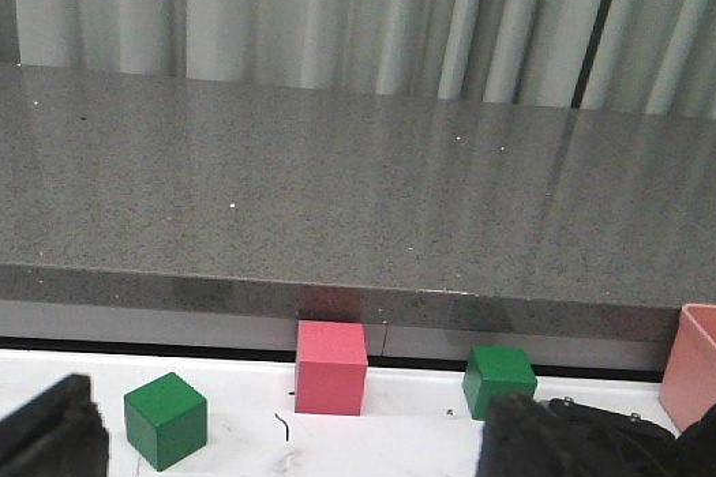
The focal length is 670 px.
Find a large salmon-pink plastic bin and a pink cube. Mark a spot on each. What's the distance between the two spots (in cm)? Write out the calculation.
Large salmon-pink plastic bin: pixel (704, 365), depth ≈ 57.4 cm
Pink cube: pixel (330, 348), depth ≈ 58.6 cm
Difference across the image ≈ 31.8 cm
Depth difference = 58.6 − 57.4 = 1.2 cm
Distance = √(difference across the image² + depth difference²) = √(31.8² + 1.2²) = 31.8 cm
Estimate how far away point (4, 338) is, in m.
0.655
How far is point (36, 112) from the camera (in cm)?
94.1
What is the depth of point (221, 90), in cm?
109.7
